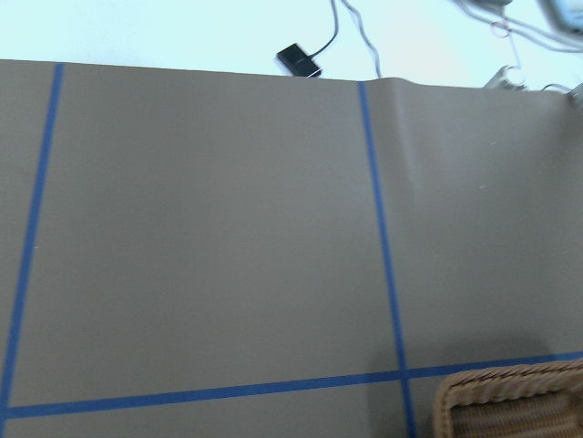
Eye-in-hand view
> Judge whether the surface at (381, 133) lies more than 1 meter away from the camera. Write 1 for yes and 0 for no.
0
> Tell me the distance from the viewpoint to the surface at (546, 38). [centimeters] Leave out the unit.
82.2
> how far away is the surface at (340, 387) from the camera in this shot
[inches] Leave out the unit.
18.1
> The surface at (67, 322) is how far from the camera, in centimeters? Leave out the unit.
43.0
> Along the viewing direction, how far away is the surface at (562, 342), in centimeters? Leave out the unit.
53.6
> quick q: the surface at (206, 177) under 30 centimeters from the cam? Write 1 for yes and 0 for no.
0
